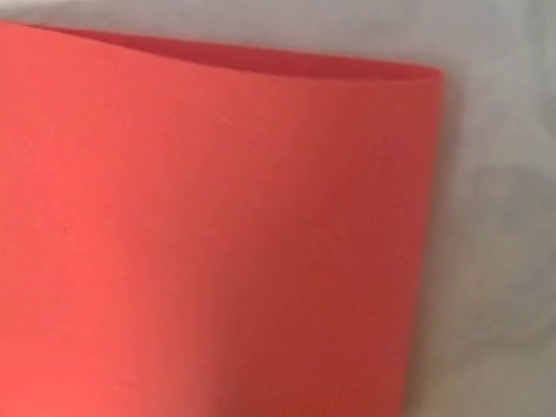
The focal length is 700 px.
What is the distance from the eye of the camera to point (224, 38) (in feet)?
0.250

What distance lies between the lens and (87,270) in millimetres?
93

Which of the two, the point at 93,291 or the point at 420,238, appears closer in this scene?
the point at 420,238

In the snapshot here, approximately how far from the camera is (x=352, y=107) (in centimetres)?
7.0

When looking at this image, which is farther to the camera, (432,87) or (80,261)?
(80,261)

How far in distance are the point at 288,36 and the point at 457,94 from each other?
0.018 m

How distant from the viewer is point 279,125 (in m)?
0.074

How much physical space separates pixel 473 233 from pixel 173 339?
0.131ft

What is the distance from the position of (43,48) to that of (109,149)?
1.6 centimetres

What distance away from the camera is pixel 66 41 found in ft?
0.280

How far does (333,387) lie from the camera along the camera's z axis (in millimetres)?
79

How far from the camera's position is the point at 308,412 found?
0.081 metres

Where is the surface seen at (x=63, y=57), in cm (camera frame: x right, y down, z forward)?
(-2.7, -1.9, 8.6)

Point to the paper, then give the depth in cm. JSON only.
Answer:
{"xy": [155, 258], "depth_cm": 8.6}

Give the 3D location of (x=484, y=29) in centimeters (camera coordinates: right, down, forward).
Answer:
(1.8, -1.6, 6.5)

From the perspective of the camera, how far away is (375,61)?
0.227ft
